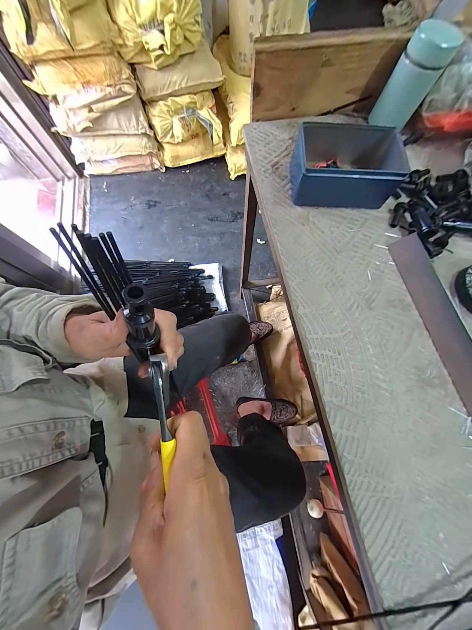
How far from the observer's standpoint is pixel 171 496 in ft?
0.436

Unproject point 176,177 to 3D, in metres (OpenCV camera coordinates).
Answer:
(-0.410, -0.946, 1.517)

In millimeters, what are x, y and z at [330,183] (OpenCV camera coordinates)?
(130, -181, 304)

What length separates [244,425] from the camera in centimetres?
63.9

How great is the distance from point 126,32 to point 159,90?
0.699 feet

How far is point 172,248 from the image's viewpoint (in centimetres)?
128.2

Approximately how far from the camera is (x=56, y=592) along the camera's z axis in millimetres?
162

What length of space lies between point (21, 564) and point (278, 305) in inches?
38.31

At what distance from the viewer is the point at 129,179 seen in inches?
60.31

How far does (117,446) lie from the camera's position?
29.5cm

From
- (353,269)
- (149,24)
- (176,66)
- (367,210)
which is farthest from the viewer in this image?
(176,66)

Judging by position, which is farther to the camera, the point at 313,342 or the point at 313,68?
the point at 313,68

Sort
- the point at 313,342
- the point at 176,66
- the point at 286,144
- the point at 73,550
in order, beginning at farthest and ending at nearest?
1. the point at 176,66
2. the point at 286,144
3. the point at 313,342
4. the point at 73,550

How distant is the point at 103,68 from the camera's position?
3.577 ft

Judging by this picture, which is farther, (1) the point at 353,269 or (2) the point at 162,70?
(2) the point at 162,70

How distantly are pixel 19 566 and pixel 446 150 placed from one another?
746 mm

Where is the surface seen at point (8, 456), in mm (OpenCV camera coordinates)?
(-156, 97, 151)

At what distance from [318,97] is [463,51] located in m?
0.215

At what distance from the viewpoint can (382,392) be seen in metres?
0.265

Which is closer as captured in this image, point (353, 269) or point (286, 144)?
point (353, 269)

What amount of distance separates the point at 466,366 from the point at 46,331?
48.0 centimetres

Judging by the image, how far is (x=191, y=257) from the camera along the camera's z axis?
1.256 meters

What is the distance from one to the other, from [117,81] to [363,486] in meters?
1.765
